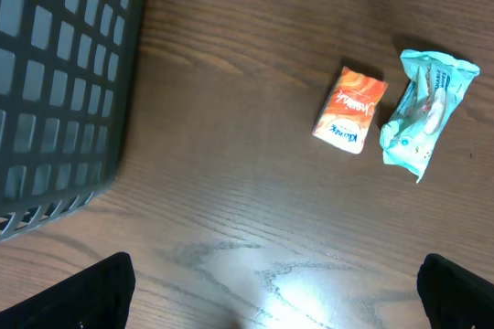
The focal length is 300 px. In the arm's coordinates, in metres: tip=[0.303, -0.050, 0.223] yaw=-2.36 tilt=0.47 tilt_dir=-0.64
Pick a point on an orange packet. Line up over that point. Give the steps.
Orange packet: at (342, 126)
Where the gripper would land: (288, 197)
Gap right in the picture: about 0.051 m
Gap up in the picture: about 0.073 m
Picture right, in the arm's axes = (cos(yaw), sin(yaw)) = (cos(-2.36), sin(-2.36)) = (-0.710, -0.704)
Picture up, in the arm's axes = (-sin(yaw), cos(yaw)) = (0.704, -0.710)
Move = gap right * picture right + gap up * picture up = 0.051 * (-0.710, -0.704) + 0.073 * (0.704, -0.710) = (0.015, -0.088) m
Goal = tip + move = (0.303, -0.050) + (0.015, -0.088) = (0.318, -0.138) m
Length of the move = sqrt(0.015^2 + (-0.088)^2) = 0.089 m
Lined up already (within 0.02 m)? 0.089 >= 0.02, so no
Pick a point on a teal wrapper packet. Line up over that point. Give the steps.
Teal wrapper packet: at (440, 74)
Where the gripper would land: (288, 197)
Gap right in the picture: about 0.137 m
Gap up in the picture: about 0.120 m
Picture right, in the arm's axes = (cos(yaw), sin(yaw)) = (cos(-2.36), sin(-2.36)) = (-0.710, -0.704)
Picture up, in the arm's axes = (-sin(yaw), cos(yaw)) = (0.704, -0.710)
Move = gap right * picture right + gap up * picture up = 0.137 * (-0.710, -0.704) + 0.120 * (0.704, -0.710) = (-0.013, -0.182) m
Goal = tip + move = (0.303, -0.050) + (-0.013, -0.182) = (0.290, -0.232) m
Length of the move = sqrt((-0.013)^2 + (-0.182)^2) = 0.182 m
Lined up already (within 0.02 m)? 0.182 >= 0.02, so no
